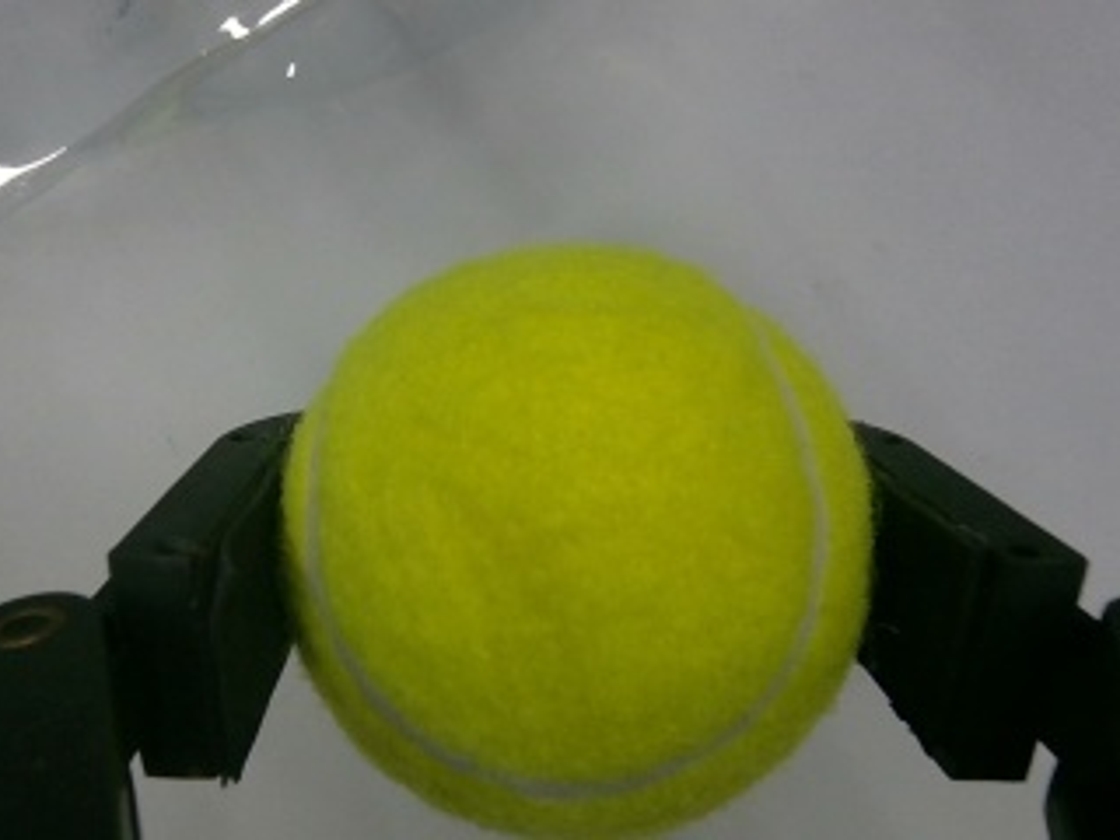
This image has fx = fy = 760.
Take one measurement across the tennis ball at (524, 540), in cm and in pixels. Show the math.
Physical size ≈ 5.9 cm
Opposite edges: (288, 540), (866, 540)
Apparent size = 866 - 288 = 578 px
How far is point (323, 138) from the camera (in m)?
0.195
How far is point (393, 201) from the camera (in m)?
0.191
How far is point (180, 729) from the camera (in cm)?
6.9
